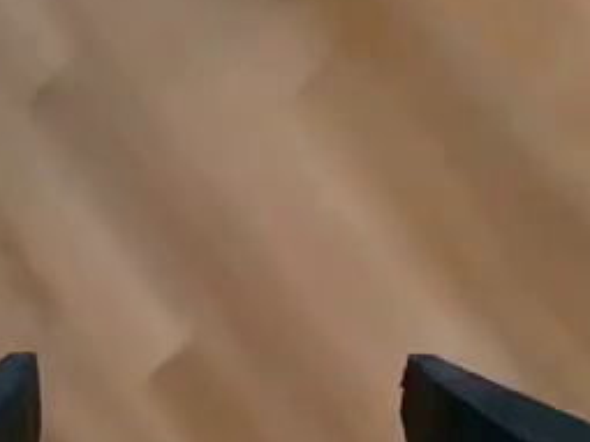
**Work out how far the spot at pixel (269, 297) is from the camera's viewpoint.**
13.4 inches

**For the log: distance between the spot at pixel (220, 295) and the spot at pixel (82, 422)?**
3.9 inches

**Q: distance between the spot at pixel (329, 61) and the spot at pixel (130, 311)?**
5.8 inches

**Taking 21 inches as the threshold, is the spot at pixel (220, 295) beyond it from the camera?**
no

